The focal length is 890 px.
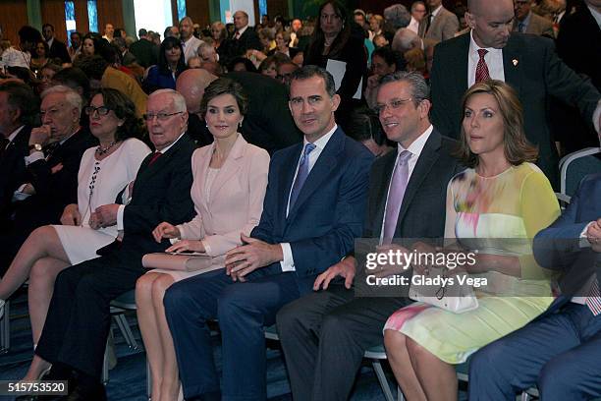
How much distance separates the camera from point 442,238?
11.1 ft

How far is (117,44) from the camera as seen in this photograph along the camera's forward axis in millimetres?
14086

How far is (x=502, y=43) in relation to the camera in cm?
407

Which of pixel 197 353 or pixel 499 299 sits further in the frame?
pixel 197 353

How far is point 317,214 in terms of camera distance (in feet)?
12.2

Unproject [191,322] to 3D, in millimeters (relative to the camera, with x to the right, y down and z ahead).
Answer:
(-466, 520, 3781)

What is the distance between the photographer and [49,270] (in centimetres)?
458

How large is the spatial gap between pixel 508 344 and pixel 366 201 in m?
1.07

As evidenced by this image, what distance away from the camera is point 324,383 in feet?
10.5

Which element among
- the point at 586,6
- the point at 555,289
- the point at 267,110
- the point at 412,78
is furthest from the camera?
the point at 267,110

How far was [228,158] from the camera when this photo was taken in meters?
4.19

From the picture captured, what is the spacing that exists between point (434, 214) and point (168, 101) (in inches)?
66.5

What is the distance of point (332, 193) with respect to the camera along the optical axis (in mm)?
3723

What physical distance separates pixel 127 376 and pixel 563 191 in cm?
242

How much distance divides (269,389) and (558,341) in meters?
1.82

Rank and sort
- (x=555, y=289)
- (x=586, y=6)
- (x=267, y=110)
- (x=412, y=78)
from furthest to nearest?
(x=267, y=110) → (x=586, y=6) → (x=412, y=78) → (x=555, y=289)

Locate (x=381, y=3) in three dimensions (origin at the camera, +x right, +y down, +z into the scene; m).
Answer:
(2.07, -5.04, 22.75)

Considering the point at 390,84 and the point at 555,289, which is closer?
the point at 555,289

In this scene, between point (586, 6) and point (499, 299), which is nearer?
point (499, 299)

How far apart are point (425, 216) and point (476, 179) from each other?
261 millimetres

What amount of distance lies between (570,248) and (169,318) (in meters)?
1.73

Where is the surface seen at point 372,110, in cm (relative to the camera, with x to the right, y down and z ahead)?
(37, -46, 452)

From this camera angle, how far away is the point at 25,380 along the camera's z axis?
4.28 metres
